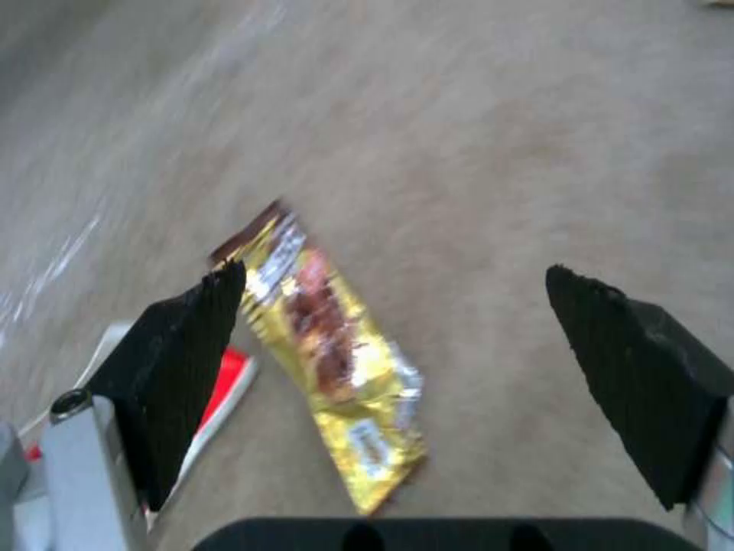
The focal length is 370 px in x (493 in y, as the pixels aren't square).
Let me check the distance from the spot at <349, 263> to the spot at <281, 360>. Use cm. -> As the crow flies, the spot at <349, 263> to the spot at <281, 360> is 8.5 centimetres.
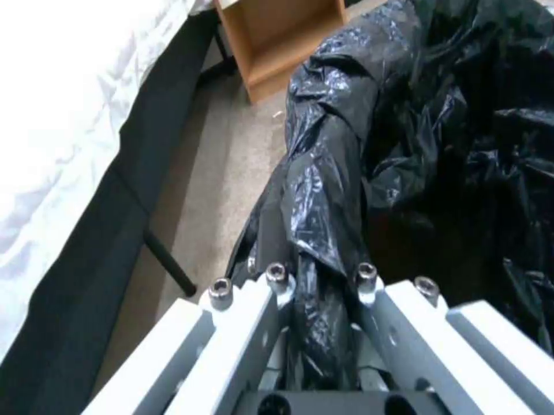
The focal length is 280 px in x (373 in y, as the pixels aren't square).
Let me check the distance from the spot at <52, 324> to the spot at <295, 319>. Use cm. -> As the crow flies, the spot at <52, 324> to the spot at <295, 319> is 37.3 centimetres.
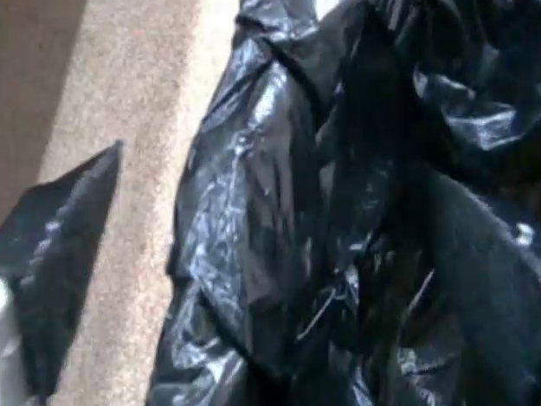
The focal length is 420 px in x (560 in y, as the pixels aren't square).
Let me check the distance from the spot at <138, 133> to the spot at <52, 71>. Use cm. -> As the crow flies, the spot at <138, 133> to the spot at <52, 71> is 13.6 centimetres.
